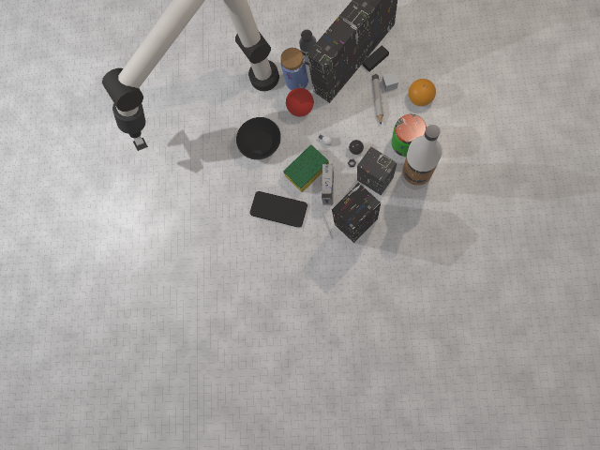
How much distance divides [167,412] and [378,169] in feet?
2.66

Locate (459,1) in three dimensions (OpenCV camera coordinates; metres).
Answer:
(0.456, -0.638, 1.422)

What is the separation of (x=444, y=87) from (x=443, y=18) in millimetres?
215

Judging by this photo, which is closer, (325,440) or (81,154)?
(325,440)

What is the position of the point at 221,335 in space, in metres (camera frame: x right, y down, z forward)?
(-0.203, 0.286, 1.292)

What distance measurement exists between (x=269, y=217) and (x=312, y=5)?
65.5cm

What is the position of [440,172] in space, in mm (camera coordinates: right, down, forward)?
(372, -138, 1321)

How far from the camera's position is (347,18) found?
122.6cm

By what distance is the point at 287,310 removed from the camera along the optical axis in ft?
4.22

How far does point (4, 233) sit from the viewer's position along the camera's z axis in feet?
4.66

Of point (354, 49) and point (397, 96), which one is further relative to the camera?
point (397, 96)

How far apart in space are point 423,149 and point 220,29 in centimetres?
76.3

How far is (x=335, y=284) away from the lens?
1.29 m

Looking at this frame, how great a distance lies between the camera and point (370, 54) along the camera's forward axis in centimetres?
139.6

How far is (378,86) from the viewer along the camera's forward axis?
1.37 m

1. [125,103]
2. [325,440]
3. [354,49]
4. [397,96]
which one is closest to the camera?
[125,103]

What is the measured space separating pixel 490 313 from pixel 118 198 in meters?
1.04

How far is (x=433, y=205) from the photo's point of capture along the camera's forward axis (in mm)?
1304

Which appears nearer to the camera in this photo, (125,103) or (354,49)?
(125,103)

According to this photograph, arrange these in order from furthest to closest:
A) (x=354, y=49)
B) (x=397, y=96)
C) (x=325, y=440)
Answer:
(x=397, y=96) → (x=354, y=49) → (x=325, y=440)

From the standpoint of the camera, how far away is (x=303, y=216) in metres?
1.33

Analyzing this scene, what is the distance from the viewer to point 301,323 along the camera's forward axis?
127.6 centimetres

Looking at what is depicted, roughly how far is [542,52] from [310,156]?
698 mm
